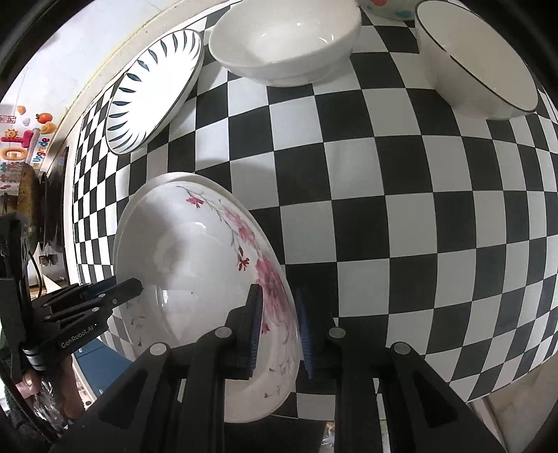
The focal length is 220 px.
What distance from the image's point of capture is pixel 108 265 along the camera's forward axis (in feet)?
0.934

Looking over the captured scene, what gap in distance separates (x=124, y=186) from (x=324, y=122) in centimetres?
28.2

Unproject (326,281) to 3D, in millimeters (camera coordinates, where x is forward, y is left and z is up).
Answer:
(176, -40, -38)

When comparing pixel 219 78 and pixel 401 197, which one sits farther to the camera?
pixel 219 78

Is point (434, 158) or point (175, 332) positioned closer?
point (434, 158)

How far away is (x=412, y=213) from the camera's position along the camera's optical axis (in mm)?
149

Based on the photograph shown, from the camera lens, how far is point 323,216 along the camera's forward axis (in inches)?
6.78

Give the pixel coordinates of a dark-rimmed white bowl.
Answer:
(478,63)

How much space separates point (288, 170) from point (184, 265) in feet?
0.415

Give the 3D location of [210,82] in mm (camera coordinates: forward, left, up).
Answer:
(195, 81, 179)

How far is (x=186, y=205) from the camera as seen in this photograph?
0.158m

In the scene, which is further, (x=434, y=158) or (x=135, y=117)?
(x=135, y=117)

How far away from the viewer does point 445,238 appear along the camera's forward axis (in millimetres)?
140

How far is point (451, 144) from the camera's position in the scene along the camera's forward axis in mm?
130

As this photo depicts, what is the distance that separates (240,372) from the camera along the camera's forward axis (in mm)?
61

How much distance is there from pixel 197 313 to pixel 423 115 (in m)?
0.278

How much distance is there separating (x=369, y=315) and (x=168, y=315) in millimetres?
200

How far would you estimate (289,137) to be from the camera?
6.88 inches
